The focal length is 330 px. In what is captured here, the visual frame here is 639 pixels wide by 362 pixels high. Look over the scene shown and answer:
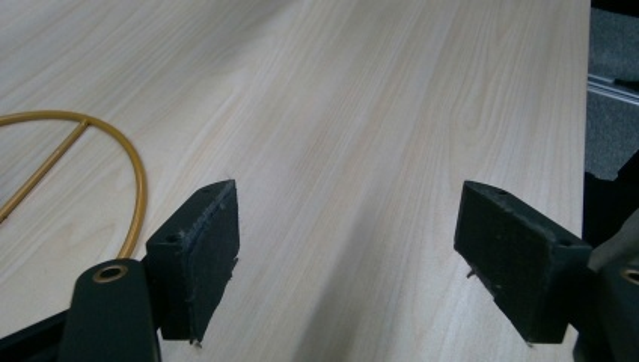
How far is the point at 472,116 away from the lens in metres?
0.222

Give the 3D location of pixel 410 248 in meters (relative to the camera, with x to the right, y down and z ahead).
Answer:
(0.049, 0.036, 0.175)

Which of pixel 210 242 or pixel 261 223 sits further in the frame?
pixel 261 223

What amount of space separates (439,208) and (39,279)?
213 mm

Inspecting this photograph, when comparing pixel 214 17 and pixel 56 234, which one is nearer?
pixel 56 234

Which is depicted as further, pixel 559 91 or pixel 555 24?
pixel 555 24

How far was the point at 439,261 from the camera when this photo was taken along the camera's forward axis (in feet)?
0.563

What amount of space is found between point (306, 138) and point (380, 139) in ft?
0.156

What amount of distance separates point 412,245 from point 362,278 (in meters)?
0.033

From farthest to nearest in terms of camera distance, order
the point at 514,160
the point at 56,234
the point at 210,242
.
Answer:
the point at 514,160, the point at 56,234, the point at 210,242

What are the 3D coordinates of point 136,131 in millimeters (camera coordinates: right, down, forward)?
(-119, -32, 211)

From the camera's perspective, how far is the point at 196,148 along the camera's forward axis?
20.5 centimetres

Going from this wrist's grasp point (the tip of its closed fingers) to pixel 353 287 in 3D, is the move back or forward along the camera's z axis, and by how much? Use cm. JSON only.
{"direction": "forward", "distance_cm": 5.1}

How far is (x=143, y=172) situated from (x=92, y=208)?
33 millimetres

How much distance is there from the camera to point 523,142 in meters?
0.212

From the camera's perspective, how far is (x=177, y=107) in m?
0.221

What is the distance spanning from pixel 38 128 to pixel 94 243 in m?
0.099

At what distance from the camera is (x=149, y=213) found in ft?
0.599

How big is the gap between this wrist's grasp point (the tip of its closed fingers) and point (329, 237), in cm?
6.8

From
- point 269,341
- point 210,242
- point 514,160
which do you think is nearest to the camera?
point 210,242

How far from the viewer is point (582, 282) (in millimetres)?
66

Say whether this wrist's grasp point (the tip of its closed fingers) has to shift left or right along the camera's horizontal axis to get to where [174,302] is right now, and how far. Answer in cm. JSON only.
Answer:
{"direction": "left", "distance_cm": 4.1}

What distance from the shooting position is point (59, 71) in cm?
23.7

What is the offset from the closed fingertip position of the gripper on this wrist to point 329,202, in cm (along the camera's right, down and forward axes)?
(-0.4, 0.5, 7.4)

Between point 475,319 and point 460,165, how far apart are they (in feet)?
0.294

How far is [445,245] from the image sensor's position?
0.578ft

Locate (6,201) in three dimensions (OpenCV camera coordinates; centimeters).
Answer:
(-17.7, 1.1, 18.4)
